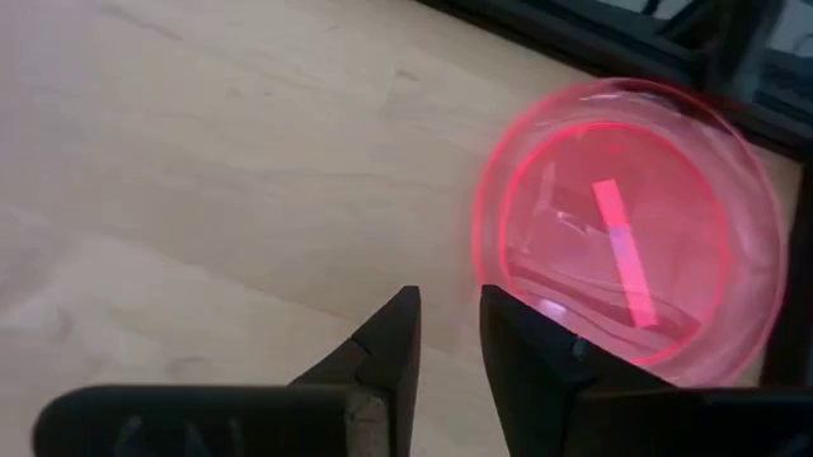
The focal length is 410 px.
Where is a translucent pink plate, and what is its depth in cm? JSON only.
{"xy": [628, 235], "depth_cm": 19.4}
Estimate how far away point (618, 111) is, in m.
0.20
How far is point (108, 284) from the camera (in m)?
0.18
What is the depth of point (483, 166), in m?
0.20
